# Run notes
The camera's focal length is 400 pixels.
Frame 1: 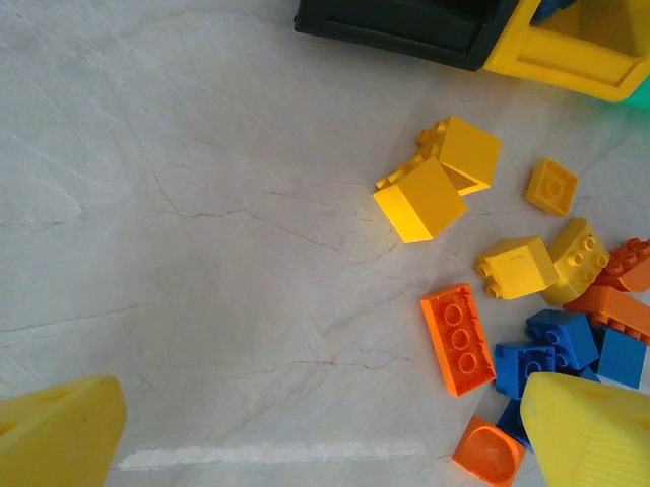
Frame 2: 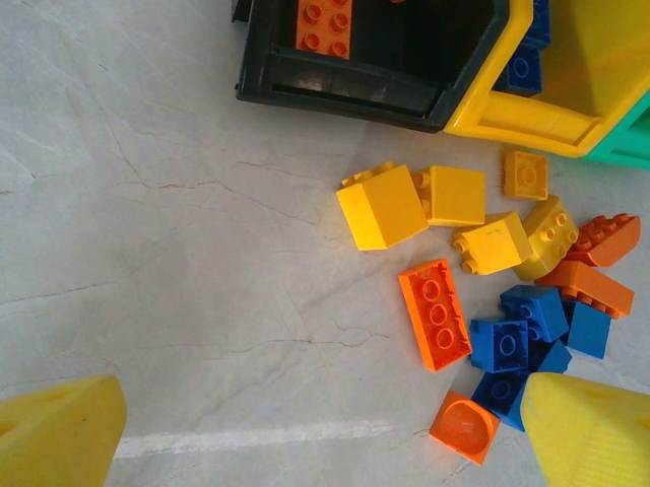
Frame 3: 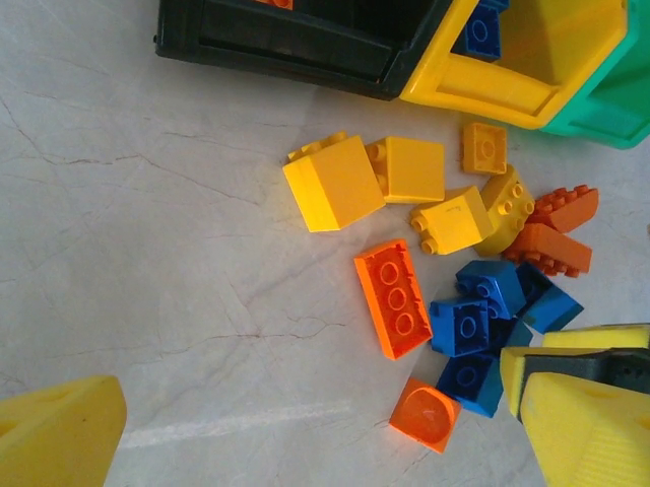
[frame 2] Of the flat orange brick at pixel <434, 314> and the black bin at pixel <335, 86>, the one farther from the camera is the flat orange brick.
